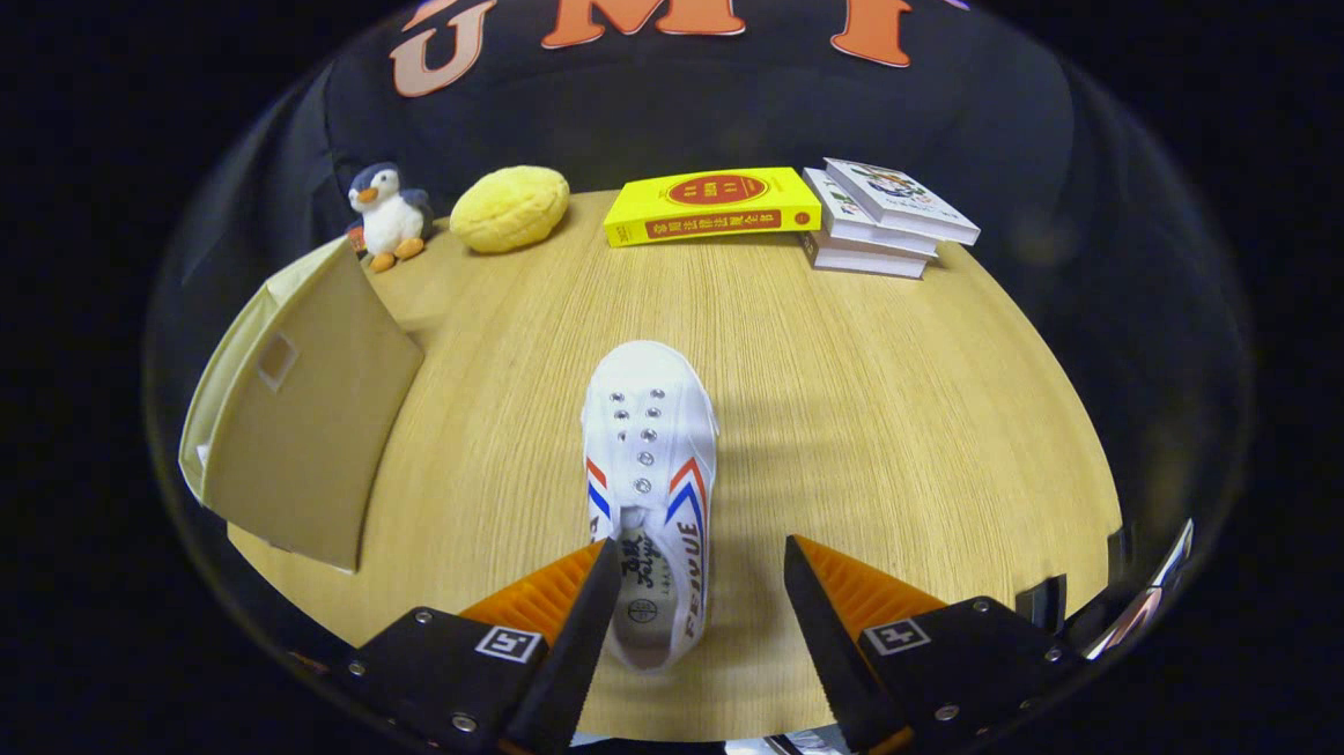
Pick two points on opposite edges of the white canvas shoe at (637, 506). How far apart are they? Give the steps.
Real span: about 6.4 cm
Endpoints: (588, 509), (711, 504)
Span in pixels = sqrt((711 - 588)^2 + (509 - 504)^2) = 123 px
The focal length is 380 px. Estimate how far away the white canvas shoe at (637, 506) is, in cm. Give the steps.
Depth = focal length * real span / span in pixels = 380 * 6.4 / 123 = 19.8 cm
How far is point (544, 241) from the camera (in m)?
0.453
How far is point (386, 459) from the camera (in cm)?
25.4
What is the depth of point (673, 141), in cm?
53.2
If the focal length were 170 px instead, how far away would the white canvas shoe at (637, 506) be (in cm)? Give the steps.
Depth = focal length * real span / span in pixels = 170 * 6.4 / 123 = 8.8 cm
